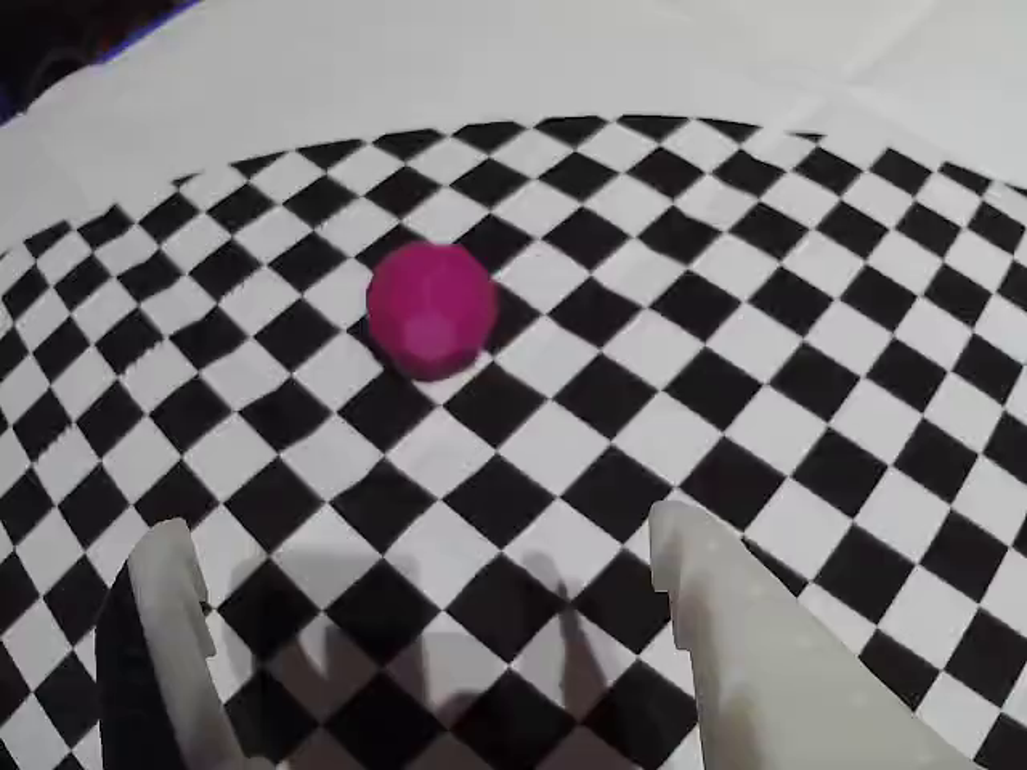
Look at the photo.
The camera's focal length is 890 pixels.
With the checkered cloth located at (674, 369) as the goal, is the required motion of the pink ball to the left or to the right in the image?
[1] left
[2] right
2
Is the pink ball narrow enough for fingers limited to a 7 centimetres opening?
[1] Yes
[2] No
1
